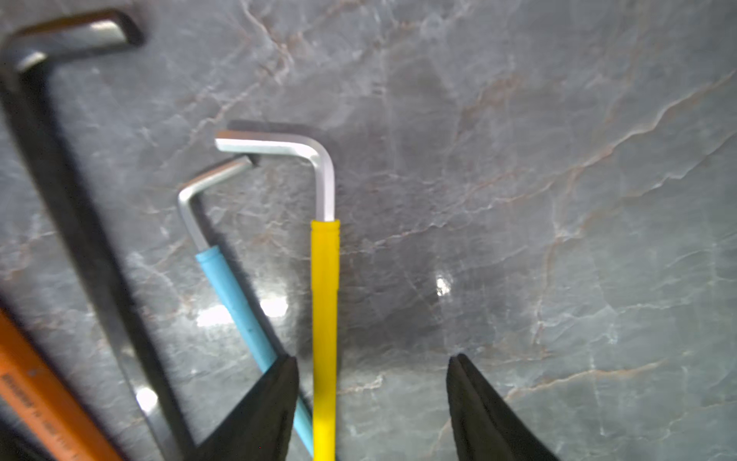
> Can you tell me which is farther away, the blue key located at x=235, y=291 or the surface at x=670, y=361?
surface at x=670, y=361
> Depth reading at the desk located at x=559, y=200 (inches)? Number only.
3.9
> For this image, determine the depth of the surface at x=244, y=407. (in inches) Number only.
2.8
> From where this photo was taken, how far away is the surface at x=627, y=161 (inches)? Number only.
3.8
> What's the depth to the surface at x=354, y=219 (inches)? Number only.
3.7
